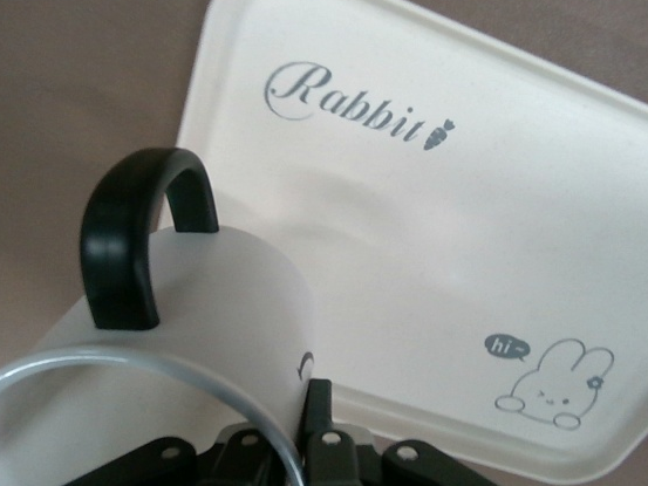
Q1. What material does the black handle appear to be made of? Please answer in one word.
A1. Plastic

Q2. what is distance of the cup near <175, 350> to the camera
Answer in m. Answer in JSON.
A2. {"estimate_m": 0.101}

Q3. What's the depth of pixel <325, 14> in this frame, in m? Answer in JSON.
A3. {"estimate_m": 0.192}

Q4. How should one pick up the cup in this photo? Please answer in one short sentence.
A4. Grasp the cup firmly by its black handle and keep it level in case it holds any liquid.

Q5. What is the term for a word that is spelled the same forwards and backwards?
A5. A palindrome

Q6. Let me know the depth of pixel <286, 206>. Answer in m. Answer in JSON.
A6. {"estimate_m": 0.226}

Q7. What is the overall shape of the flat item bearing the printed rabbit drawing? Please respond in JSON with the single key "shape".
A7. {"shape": "rounded rectangle"}

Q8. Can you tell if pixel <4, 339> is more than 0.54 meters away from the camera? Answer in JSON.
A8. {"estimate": false}

